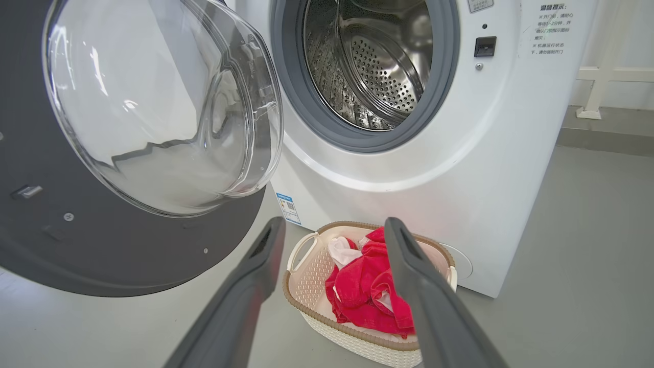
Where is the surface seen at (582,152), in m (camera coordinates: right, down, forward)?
(0.858, -0.101, 0.809)

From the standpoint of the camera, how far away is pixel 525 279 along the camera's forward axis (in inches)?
19.85

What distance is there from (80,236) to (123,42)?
0.180 meters

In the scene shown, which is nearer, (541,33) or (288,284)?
(541,33)

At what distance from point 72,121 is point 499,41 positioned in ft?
1.425

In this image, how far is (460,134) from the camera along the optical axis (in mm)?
367

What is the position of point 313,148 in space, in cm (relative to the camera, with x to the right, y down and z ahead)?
(-3.0, -7.9, 58.8)

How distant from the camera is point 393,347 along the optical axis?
34.6cm

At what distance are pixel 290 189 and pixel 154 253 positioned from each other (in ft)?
1.455

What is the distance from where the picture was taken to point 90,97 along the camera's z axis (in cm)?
20.9

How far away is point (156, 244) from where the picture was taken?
0.282 metres

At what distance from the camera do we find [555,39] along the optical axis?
0.242 meters

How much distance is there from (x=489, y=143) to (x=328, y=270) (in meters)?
0.421

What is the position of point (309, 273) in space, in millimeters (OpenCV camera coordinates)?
(-36, 196, 541)

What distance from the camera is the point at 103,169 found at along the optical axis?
0.223 meters

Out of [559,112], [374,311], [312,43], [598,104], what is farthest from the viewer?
[598,104]

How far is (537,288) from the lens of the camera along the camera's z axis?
48.4 cm

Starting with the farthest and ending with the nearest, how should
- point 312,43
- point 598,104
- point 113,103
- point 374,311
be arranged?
1. point 598,104
2. point 312,43
3. point 374,311
4. point 113,103

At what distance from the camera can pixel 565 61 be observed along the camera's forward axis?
9.68 inches

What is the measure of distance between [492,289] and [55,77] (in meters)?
0.664

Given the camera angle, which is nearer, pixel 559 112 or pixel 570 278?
pixel 559 112

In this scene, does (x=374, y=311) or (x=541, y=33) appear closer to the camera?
(x=541, y=33)

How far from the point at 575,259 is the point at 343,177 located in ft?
1.731
